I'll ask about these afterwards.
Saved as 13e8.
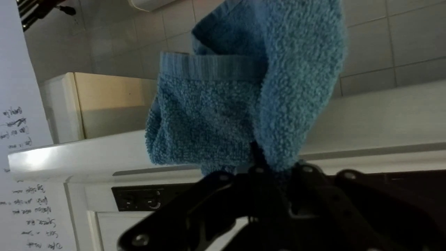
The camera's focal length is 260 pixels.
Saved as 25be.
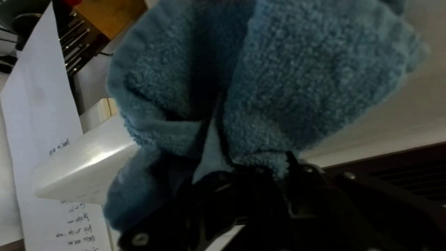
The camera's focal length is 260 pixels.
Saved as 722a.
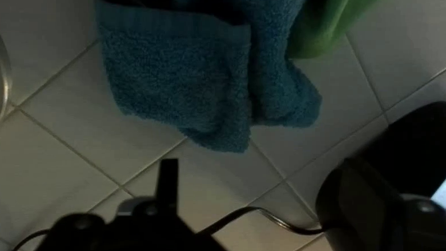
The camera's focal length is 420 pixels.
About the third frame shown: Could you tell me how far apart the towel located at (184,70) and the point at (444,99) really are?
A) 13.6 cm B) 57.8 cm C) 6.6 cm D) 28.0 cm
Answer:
D
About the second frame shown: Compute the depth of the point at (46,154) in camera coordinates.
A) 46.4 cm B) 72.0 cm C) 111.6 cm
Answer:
B
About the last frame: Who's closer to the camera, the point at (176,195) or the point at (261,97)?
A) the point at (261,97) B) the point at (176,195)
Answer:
B
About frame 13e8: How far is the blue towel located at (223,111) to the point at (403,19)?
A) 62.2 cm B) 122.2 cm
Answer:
A
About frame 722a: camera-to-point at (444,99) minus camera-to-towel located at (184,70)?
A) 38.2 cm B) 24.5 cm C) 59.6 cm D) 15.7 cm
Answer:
D
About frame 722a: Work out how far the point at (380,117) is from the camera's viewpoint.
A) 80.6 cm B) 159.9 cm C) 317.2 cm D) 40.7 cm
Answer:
D
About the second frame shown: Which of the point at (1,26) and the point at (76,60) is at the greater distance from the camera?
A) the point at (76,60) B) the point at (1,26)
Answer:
B
